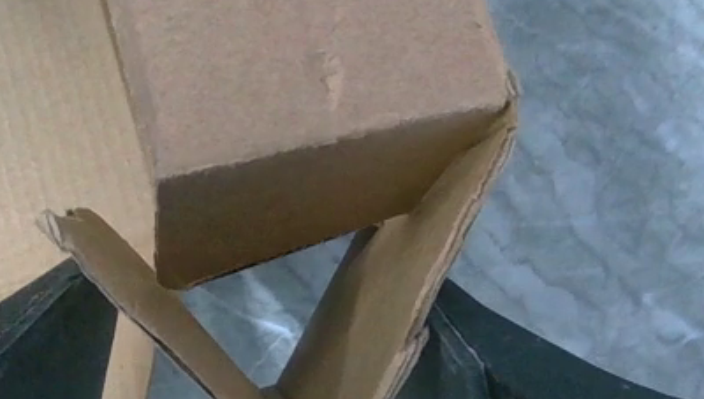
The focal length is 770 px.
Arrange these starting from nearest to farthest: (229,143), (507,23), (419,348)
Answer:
(229,143)
(419,348)
(507,23)

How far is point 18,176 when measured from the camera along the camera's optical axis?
20.9cm

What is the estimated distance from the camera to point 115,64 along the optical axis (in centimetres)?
20.6

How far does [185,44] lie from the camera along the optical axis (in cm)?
8.7

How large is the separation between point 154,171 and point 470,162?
0.043 meters

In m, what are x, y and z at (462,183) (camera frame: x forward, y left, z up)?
(0.106, -0.015, 0.002)

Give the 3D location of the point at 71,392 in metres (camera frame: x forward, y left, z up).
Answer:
(0.114, 0.043, -0.030)

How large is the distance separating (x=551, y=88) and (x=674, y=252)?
0.173ft

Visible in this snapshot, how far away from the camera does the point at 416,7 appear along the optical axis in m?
0.094

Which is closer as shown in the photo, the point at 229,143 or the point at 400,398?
the point at 229,143

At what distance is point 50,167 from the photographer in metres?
0.208

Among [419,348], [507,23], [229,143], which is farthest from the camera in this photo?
[507,23]

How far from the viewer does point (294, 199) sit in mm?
103

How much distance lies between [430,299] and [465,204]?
14mm

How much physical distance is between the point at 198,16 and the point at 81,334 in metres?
0.060

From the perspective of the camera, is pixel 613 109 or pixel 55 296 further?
pixel 613 109

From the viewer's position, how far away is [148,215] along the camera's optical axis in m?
0.208

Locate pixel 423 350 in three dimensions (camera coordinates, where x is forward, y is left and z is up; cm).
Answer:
(10.7, -0.9, -2.1)

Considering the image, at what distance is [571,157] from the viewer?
0.205 meters

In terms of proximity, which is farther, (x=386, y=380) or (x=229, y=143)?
(x=386, y=380)

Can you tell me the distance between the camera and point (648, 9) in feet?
0.666

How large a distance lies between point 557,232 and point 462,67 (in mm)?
122
